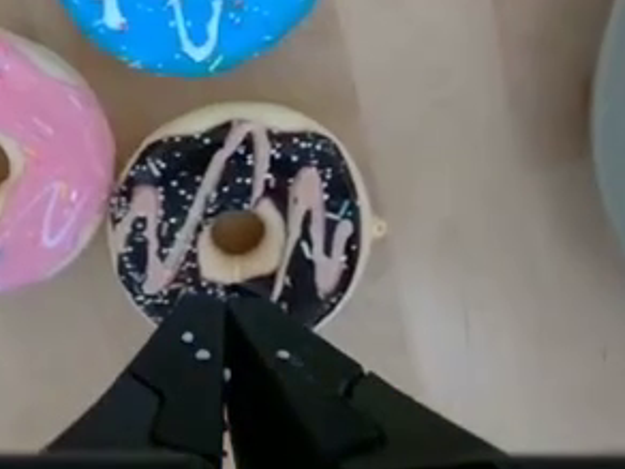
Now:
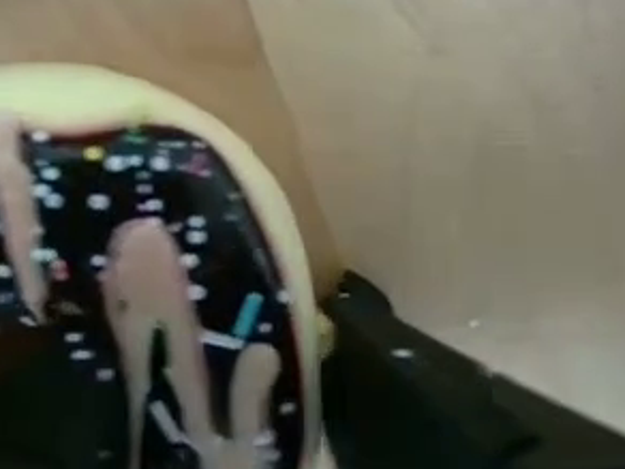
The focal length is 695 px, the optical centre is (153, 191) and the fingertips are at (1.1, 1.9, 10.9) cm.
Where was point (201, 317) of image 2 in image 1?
[326, 207]
